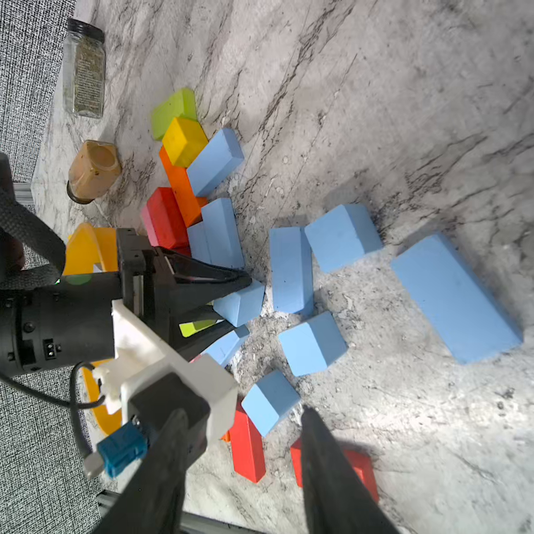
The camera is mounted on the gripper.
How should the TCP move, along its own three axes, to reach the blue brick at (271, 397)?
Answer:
right 0.020 m / down 0.110 m / forward 0.104 m
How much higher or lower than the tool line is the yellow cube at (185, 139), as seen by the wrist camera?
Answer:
up 0.057 m
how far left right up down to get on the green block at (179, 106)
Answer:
left 0.067 m / up 0.082 m
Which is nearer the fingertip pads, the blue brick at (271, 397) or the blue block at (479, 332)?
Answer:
the blue block
